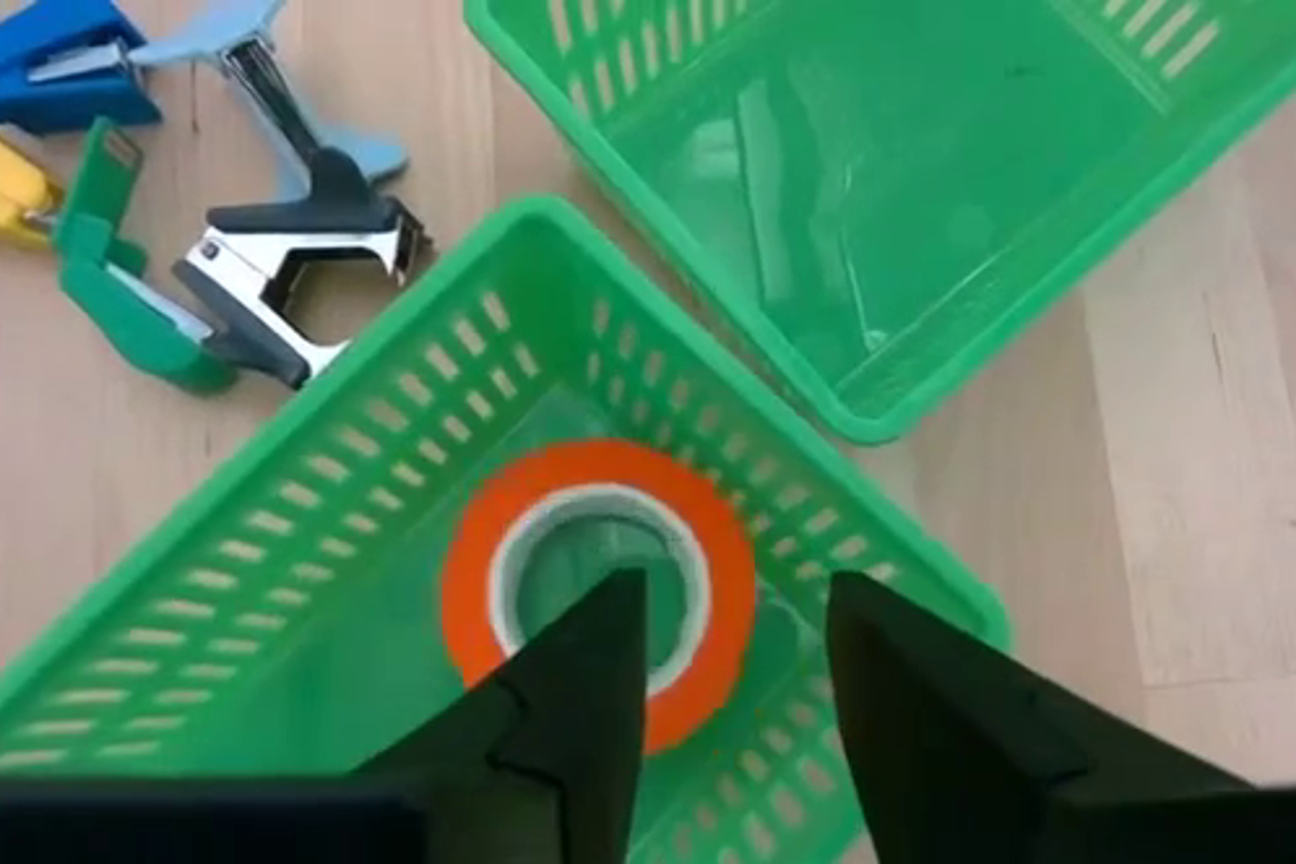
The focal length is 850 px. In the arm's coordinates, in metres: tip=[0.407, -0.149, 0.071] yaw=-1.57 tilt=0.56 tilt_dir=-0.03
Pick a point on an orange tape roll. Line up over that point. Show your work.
Orange tape roll: pixel (729, 579)
Spot straight below the gripper: (718, 620)
Error right in the picture ~ 0.002 m
Error up in the picture ~ 0.008 m
Picture right, in the arm's axes = (cos(yaw), sin(yaw)) = (cos(-1.57), sin(-1.57)) = (0.001, -1.000)
Picture up, in the arm's axes = (-sin(yaw), cos(yaw)) = (1.000, 0.001)
Move = error right * picture right + error up * picture up = 0.002 * (0.001, -1.000) + 0.008 * (1.000, 0.001) = (0.008, -0.002) m
Target = tip + move = (0.407, -0.149) + (0.008, -0.002) = (0.415, -0.151) m
Distance to move = sqrt(0.008**2 + (-0.002)**2) = 0.008 m
Lined up to begin with (within 0.02 m)? 0.008 < 0.02, so yes
